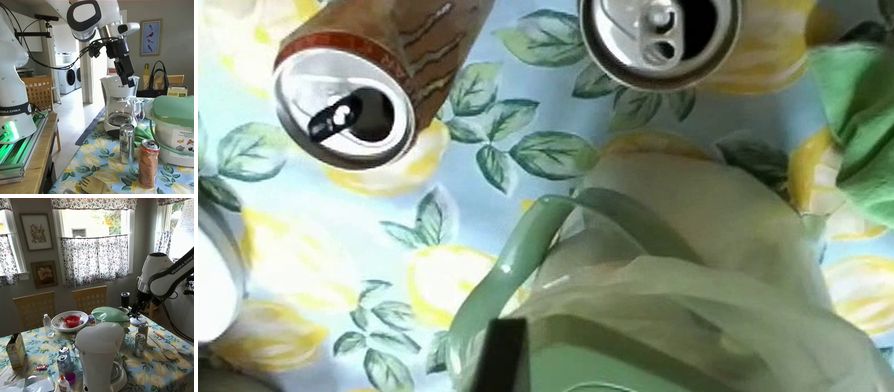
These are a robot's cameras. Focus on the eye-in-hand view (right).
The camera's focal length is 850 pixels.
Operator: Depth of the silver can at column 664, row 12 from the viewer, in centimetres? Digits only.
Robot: 28.3
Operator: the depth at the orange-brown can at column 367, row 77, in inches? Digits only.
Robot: 12.4
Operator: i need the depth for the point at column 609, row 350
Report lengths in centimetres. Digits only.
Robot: 28.6
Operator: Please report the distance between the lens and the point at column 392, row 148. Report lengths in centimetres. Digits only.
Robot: 33.5
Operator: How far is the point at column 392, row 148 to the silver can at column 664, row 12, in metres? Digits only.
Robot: 0.119
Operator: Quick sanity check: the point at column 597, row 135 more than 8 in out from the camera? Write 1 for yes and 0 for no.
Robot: 1
